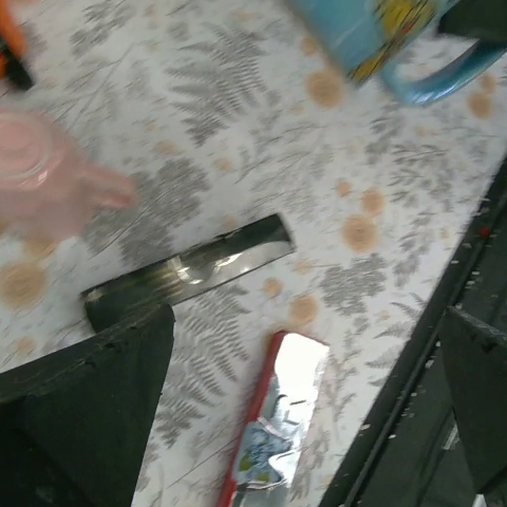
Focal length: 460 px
Operator: Numbering them 1 and 2 from the right in this photo, which gets number 1, the pink mug at pixel (48, 189) or the blue mug at pixel (364, 29)?
Robot: the blue mug
Operator: Pick the item nearer the photo's left edge: the blue mug at pixel (364, 29) or the pink mug at pixel (48, 189)?
Robot: the pink mug
